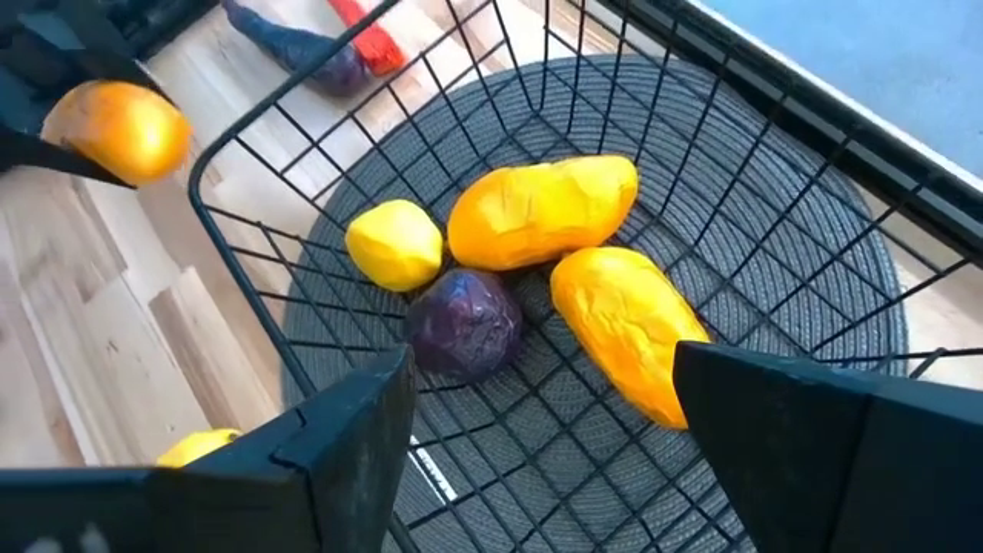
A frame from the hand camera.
Prompt: I need to know whether the small yellow lemon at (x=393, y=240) is narrow enough for fingers that open to 7.8cm. Is it?
Response: yes

Prompt: Down or up in the picture: which way must the small yellow lemon go to end up at the dark purple plum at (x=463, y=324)?
Response: down

